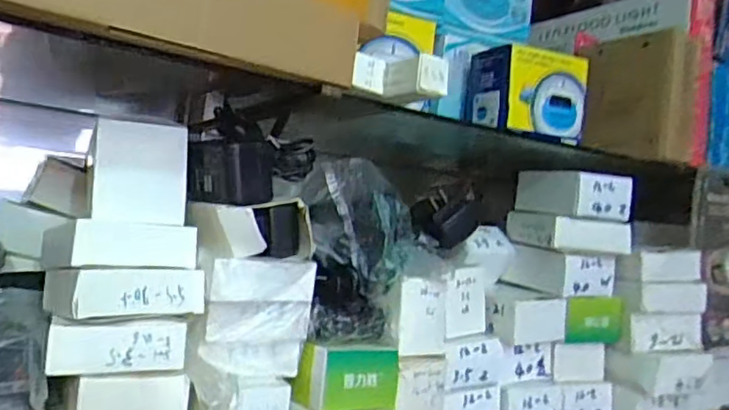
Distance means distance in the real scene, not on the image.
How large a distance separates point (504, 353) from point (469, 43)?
13.58 inches

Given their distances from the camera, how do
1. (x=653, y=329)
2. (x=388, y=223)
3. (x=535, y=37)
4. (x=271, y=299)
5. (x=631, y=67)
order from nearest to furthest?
(x=271, y=299)
(x=388, y=223)
(x=653, y=329)
(x=631, y=67)
(x=535, y=37)

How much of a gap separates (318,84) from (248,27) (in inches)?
2.19

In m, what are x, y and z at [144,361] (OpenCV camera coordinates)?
(-0.136, 0.096, 0.364)

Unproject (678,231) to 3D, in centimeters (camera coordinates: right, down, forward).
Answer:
(34.9, 2.9, 65.5)

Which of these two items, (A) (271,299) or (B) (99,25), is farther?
(A) (271,299)

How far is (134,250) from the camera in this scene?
0.386 metres

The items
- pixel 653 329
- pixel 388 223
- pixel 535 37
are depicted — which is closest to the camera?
pixel 388 223

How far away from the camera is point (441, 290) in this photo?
19.77 inches

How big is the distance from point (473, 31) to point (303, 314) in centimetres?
39.2

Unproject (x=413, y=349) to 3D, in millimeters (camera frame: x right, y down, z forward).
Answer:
(40, 119, 485)

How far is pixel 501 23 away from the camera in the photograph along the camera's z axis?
674 millimetres

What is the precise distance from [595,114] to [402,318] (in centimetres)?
37.7

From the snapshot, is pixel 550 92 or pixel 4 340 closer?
pixel 4 340

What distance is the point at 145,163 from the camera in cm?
40.8

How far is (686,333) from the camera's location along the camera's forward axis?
0.591 m

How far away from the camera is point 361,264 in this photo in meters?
0.485

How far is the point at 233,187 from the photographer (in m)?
0.406

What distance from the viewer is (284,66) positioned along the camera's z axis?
14.69 inches

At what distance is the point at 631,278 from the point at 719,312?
14.4 centimetres

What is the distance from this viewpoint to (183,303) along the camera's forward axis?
0.383m

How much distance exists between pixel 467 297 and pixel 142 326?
0.958ft
